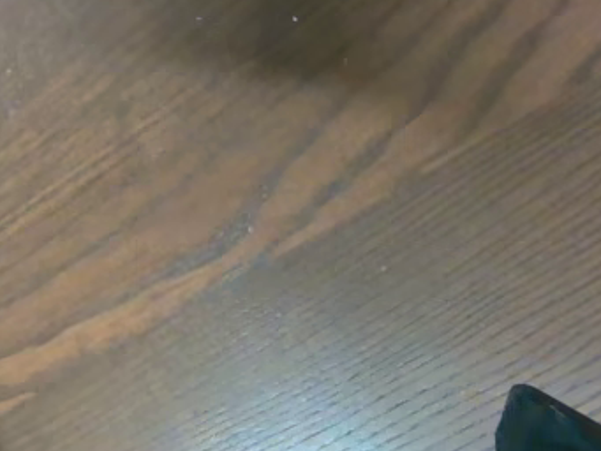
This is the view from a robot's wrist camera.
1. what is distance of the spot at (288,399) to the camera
26 centimetres
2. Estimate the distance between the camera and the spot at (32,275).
28 centimetres
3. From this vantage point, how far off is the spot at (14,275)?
28 centimetres
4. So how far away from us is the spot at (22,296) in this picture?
28 centimetres
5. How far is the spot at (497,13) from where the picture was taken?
25 centimetres
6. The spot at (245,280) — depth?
26 centimetres
